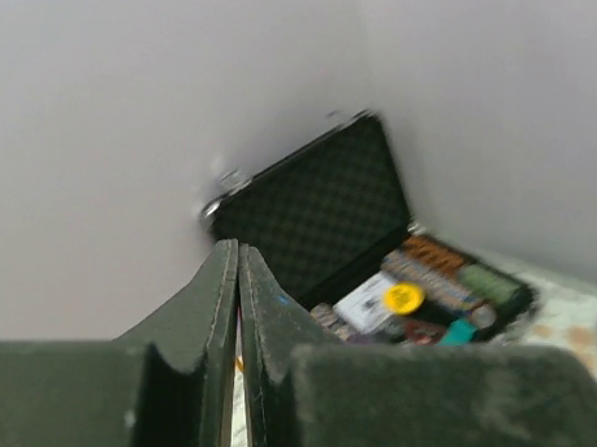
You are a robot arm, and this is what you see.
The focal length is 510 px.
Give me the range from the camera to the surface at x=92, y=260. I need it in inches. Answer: 21.9 inches
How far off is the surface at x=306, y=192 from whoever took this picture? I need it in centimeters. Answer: 71.2 centimeters
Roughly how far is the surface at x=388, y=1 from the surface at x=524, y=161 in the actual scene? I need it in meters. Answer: 0.285 meters
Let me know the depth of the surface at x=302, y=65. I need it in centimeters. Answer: 70.3 centimeters
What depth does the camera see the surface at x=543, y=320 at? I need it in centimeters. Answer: 68.2 centimeters
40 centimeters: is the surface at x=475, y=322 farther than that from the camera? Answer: yep
